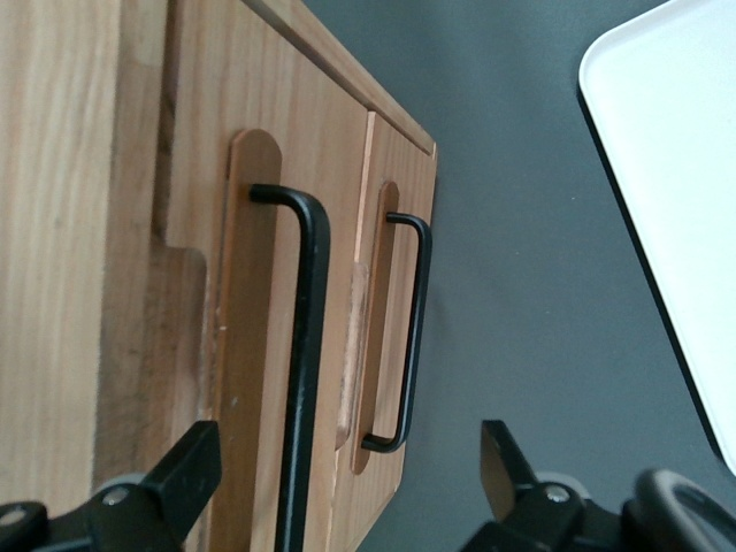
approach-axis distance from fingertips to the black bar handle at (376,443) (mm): 151
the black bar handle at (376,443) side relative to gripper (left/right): right
